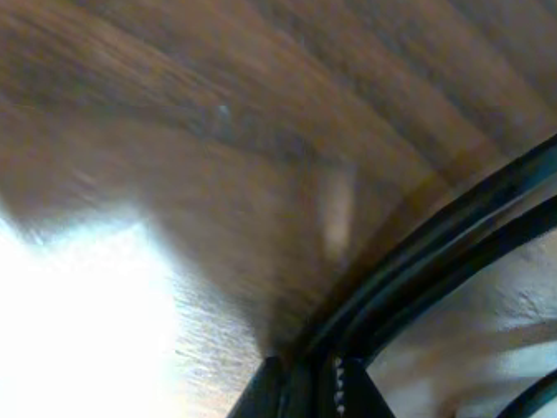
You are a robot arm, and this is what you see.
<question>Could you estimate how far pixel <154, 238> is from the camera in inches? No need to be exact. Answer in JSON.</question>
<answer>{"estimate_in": 3}</answer>
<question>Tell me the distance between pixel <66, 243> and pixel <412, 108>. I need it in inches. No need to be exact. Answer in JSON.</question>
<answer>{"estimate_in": 2}</answer>
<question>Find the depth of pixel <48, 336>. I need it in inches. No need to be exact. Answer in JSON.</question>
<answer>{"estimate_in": 3}</answer>
